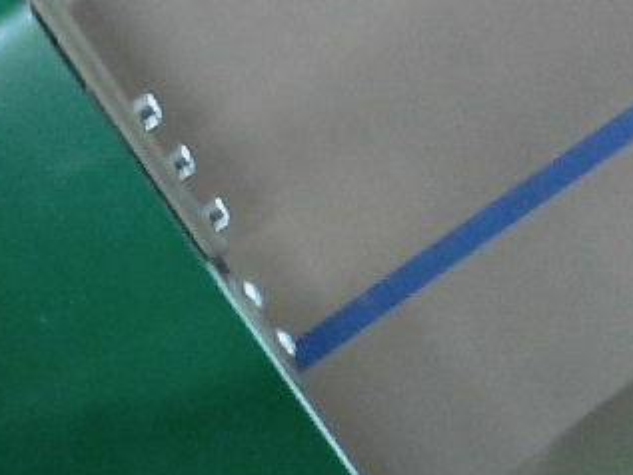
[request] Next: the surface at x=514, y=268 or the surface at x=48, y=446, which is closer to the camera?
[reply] surface at x=48, y=446
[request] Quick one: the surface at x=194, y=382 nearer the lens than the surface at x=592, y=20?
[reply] yep
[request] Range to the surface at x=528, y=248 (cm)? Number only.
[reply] 30.7
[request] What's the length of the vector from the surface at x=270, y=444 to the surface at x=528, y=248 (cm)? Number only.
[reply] 12.4
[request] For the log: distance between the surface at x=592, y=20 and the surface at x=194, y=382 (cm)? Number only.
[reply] 17.2
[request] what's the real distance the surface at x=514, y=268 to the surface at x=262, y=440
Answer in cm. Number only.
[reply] 12.0
